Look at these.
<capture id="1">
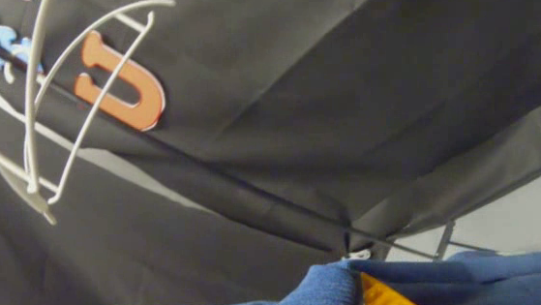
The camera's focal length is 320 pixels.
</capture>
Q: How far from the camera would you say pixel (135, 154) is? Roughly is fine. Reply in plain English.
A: The distance from the camera to pixel (135, 154) comes out to 89 centimeters.
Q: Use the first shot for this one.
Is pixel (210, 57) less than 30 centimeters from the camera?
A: No
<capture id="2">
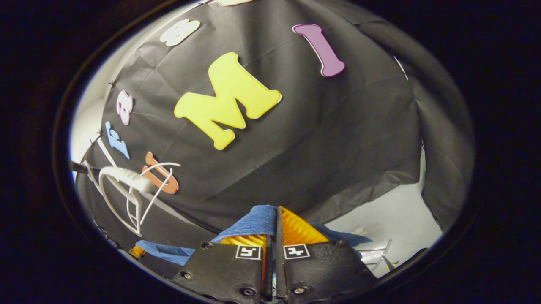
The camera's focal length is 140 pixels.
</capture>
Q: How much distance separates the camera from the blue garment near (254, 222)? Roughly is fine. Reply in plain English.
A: In this image, the depth of the blue garment near (254, 222) is roughly 10 centimeters.
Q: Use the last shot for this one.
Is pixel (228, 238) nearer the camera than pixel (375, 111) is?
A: Yes
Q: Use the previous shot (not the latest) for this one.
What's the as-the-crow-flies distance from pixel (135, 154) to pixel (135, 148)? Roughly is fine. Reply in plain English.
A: The segment joining pixel (135, 154) and pixel (135, 148) has a length of 3 centimeters.
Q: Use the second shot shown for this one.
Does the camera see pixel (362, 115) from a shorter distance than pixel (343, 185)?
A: Yes
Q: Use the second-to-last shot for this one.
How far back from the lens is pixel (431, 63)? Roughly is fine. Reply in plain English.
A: From where the picture was taken, pixel (431, 63) is about 58 centimeters away.
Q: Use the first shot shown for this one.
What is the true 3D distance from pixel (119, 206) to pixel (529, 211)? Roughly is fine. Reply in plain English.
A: The distance from pixel (119, 206) to pixel (529, 211) is 123 centimeters.
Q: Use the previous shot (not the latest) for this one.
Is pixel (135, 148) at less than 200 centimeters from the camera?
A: Yes
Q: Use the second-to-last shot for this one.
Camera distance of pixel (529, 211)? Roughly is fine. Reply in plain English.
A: Pixel (529, 211) appears at a camera distance of 69 centimeters.
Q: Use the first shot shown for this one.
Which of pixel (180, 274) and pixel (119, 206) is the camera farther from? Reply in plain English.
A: Out of pixel (180, 274) and pixel (119, 206), the one further from the camera is pixel (180, 274).
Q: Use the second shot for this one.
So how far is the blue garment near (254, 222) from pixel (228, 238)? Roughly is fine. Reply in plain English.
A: A straight line from the blue garment near (254, 222) to pixel (228, 238) would be 3 centimeters long.
